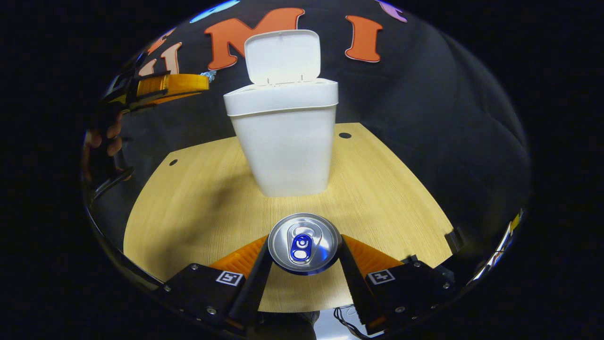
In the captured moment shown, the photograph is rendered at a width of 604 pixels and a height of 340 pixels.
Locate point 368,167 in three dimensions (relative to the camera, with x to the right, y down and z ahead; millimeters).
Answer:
(191, -21, 413)

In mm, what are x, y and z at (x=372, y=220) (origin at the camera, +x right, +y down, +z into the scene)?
(147, 112, 284)

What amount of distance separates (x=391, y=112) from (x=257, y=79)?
1.901ft

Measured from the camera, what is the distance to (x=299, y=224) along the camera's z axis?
0.130 metres

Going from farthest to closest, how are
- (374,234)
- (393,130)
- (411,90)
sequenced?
(393,130) > (411,90) > (374,234)

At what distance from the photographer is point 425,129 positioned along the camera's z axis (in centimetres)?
47.3

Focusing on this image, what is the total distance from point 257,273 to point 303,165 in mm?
234

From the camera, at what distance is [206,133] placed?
1.922ft

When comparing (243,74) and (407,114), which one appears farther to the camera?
(407,114)

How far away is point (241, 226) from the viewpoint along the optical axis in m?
0.294

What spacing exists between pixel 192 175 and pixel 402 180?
27.19 inches

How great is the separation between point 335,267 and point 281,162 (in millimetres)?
244

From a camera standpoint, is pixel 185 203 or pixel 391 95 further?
pixel 391 95

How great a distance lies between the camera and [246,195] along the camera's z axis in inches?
14.37

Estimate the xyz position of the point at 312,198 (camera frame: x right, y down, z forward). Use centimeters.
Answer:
(2.2, 6.5, 34.7)

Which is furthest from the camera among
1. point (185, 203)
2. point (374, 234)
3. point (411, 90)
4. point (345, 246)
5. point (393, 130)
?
point (393, 130)

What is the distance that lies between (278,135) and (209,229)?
28.6 centimetres

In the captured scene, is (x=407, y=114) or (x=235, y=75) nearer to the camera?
(x=235, y=75)

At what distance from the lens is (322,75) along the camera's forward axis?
0.445 meters

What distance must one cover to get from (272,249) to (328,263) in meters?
0.051

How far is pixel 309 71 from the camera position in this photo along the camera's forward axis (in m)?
0.294

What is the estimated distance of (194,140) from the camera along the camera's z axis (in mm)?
587

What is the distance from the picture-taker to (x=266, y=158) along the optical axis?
0.274 m
